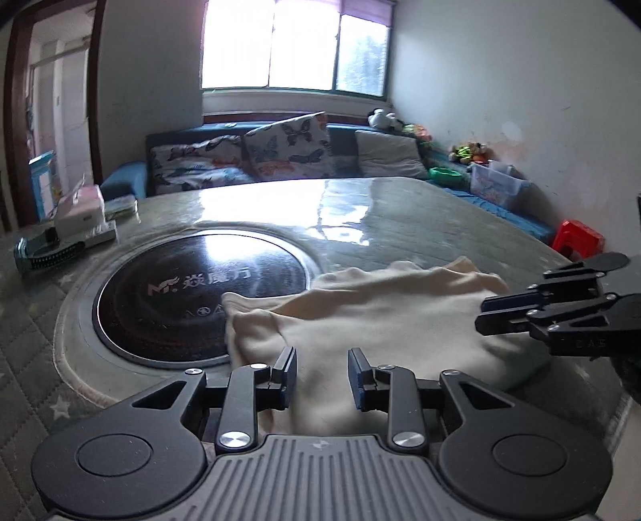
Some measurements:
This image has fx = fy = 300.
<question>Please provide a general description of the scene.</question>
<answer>A table with a dark, round glossy panel set into its top stands in a living area, with a piece of cream fabric lying on it. Behind it, a blue sofa with cushions sits beneath a bright window, with toys and a clear plastic container nearby. A black gripper is visible in the foreground, and part of another black device appears at the right edge.</answer>
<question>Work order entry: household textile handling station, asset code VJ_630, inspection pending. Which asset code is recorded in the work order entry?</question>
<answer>VJ_630</answer>
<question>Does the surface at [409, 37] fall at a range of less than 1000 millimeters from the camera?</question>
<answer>No</answer>
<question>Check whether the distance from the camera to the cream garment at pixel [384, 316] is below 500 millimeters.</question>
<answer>Yes</answer>
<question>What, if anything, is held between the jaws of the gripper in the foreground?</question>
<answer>The foreground gripper's jaws are open and hold nothing between them.</answer>
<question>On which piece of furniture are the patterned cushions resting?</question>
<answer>On the blue sofa</answer>
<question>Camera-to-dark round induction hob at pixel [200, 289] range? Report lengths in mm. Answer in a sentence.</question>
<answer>The camera is separated from the dark round induction hob at pixel [200, 289] by 279 millimeters.</answer>
